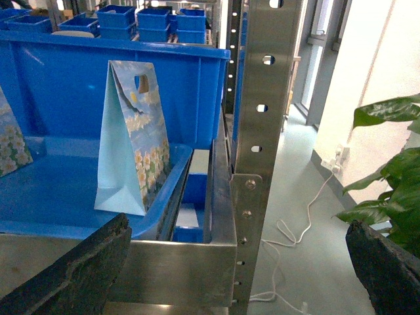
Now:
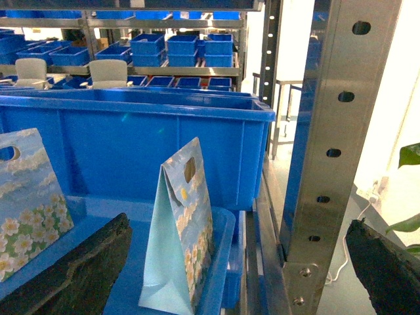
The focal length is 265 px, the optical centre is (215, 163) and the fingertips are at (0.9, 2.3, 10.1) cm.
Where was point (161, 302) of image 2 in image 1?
[116, 204]
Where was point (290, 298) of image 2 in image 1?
[238, 210]
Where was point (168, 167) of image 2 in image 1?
[116, 65]
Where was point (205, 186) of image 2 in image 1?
[161, 112]
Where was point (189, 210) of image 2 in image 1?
[141, 119]
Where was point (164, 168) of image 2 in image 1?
[112, 65]
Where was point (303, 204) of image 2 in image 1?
[245, 113]
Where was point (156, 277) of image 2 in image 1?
[110, 180]
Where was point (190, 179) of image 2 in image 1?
[142, 92]
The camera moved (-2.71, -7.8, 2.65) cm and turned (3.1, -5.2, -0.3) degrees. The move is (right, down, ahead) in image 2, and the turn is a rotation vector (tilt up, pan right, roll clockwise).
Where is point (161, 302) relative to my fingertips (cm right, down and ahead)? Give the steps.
Same point in image 1: (116, 204)
Lens distortion: small
Corrected for the turn = (116, 204) rotated by (-3.1, 5.2, 0.3) degrees = (142, 217)
Disparity in y = 217 - 302 = -85 px
Pixels from centre = 217 - 163 = 54 px
Depth = (focal length × move down - pixels from centre × move ahead) / disparity = (265 × (-7.8) - 54 × 2.65) / (-85) = (-2067 - 143.1) / (-85) = -2210.1 / (-85) = 26.0 cm
Right of the camera ≈ -5.3 cm
Down from the camera ≈ 13.8 cm
From the fingertips = (right, down, depth) - fingertips = (-5.3, 13.8, 26.0) - (0.9, 2.3, 10.1) = (-6.2, 11.5, 15.9) cm
Would the fingertips close on that exact spot? no
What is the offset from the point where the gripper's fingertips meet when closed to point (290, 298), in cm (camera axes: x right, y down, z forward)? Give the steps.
Same point in image 1: (238, 210)
Lens distortion: small
Corrected for the turn = (238, 210) rotated by (-3.1, 5.2, 0.3) degrees = (263, 226)
Disparity in y = 226 - 298 = -72 px
Pixels from centre = 226 - 163 = 63 px
Depth = (focal length × move down - pixels from centre × move ahead) / disparity = (265 × (-7.8) - 63 × 2.65) / (-72) = (-2067 - 166.95) / (-72) = -2233.95 / (-72) = 31.0 cm
Right of the camera = (x - centre x) × depth / focal length = (290 - 215) × 31.0 / 265 = 8.8 cm
Down from the camera = (y - centre y) × depth / focal length = (298 - 163) × 31.0 / 265 = 15.8 cm
From the fingertips = (right, down, depth) - fingertips = (8.8, 15.8, 31.0) - (0.9, 2.3, 10.1) = (7.9, 13.5, 20.9) cm
Would the fingertips close on that exact spot? no
